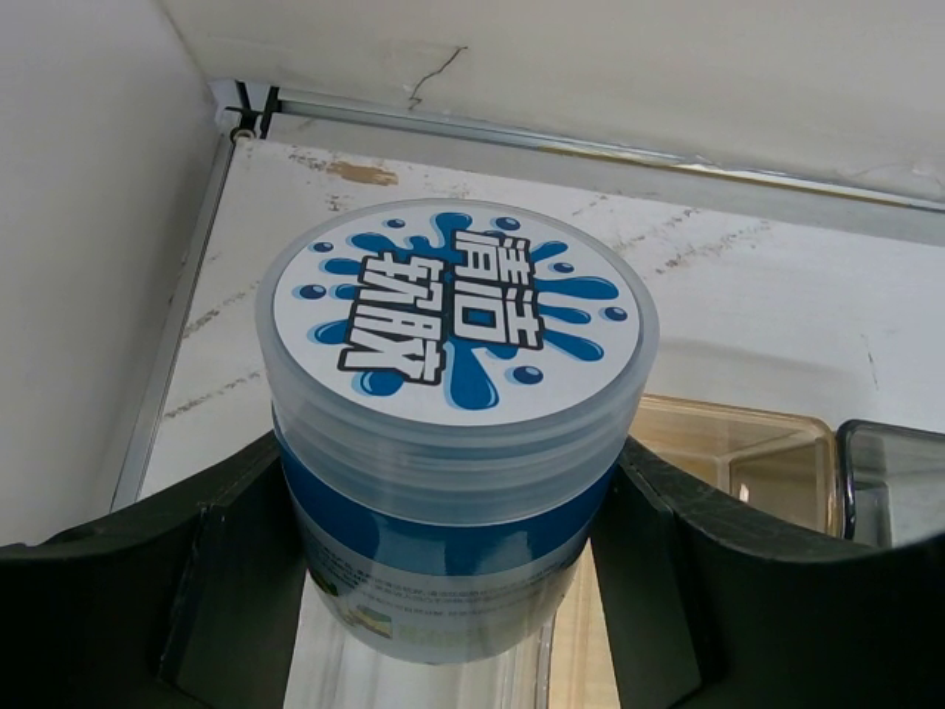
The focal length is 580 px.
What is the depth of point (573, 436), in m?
0.078
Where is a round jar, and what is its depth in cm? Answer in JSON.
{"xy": [461, 347], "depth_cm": 8.3}
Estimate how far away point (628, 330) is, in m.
0.090
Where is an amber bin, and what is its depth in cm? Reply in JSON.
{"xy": [772, 461], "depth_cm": 20.1}
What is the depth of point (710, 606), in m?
0.066
